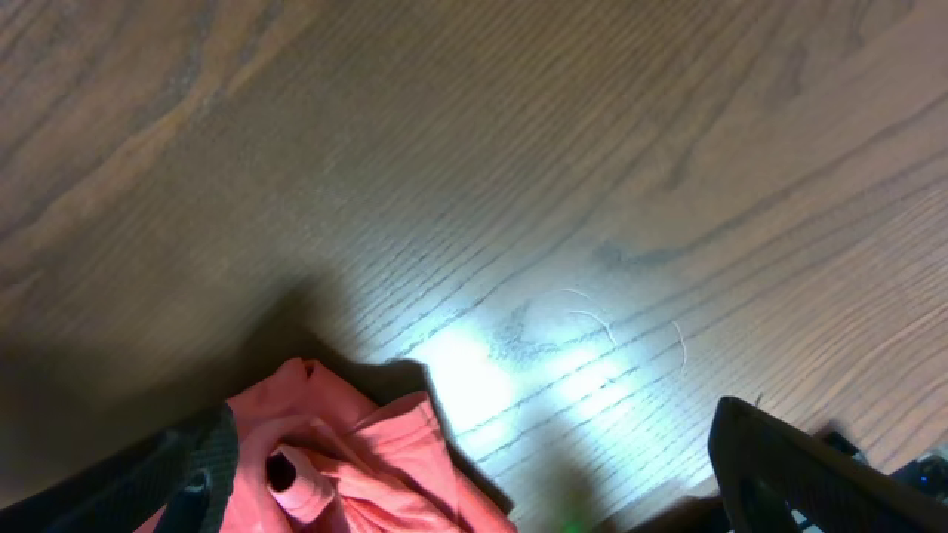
Figure out the distance from the fingertips to the red cloth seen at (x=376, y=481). Use centimeters. No need to be exact. Write numbers in words.
nineteen centimetres

